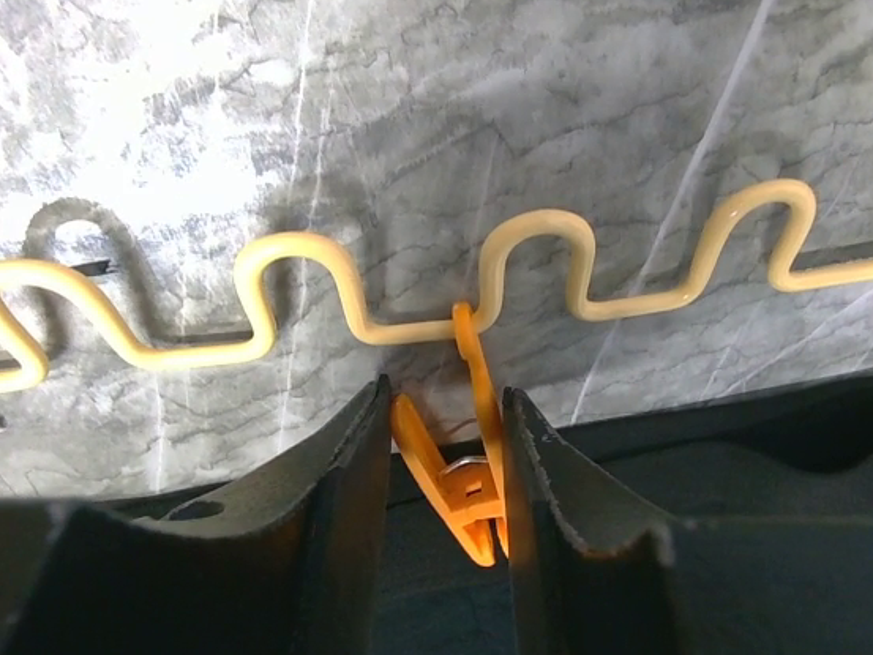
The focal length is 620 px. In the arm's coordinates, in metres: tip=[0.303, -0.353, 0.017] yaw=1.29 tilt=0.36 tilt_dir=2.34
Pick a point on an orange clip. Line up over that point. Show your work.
Orange clip: at (464, 490)
Spot straight below the gripper: (447, 385)
Offset right in the picture ~ 0.003 m
Offset up in the picture ~ -0.024 m
Picture right, in the arm's axes = (cos(yaw), sin(yaw)) = (cos(1.29), sin(1.29)) = (0.277, 0.961)
Picture up, in the arm's axes = (-sin(yaw), cos(yaw)) = (-0.961, 0.277)
Move = offset right * picture right + offset up * picture up = 0.003 * (0.277, 0.961) + (-0.024) * (-0.961, 0.277) = (0.024, -0.004) m
Goal = tip + move = (0.303, -0.353) + (0.024, -0.004) = (0.327, -0.357) m
Distance to move = sqrt(0.024**2 + (-0.004)**2) = 0.024 m
Lined up already (within 0.02 m)? 0.024 >= 0.02, so no
